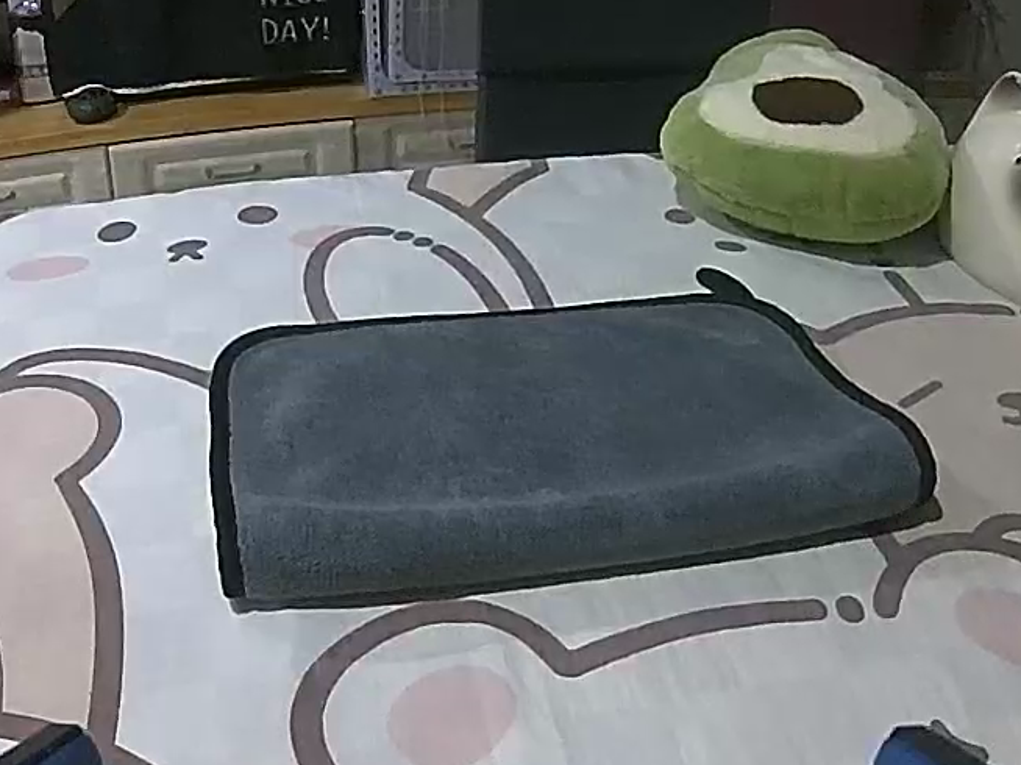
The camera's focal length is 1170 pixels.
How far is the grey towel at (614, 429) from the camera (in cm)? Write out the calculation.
True size ≈ 30.0 cm
Opposite edges: (210, 482), (867, 396)
Apparent size = √((867 − 210)² + (482 − 396)²) = 663 px
Distance = focal length × true size / apparent size = 1170 × 30.0 / 663 = 52.9 cm
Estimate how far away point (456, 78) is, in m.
2.22
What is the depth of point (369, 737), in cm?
39.4
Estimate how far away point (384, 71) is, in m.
2.19
